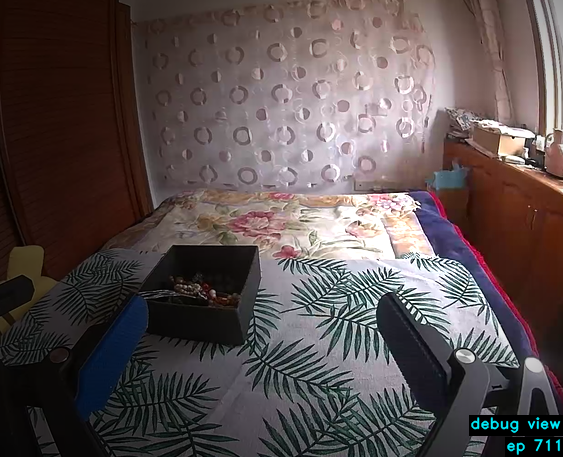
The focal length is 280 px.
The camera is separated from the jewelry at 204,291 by 31 centimetres.
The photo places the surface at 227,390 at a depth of 24 centimetres.
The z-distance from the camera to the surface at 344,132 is 199 centimetres.
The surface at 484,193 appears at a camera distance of 141 centimetres.
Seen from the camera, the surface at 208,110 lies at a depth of 202 centimetres.
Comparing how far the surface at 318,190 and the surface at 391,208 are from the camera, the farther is the surface at 318,190.
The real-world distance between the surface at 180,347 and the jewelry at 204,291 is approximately 7 centimetres.
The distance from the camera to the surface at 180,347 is 29 centimetres.
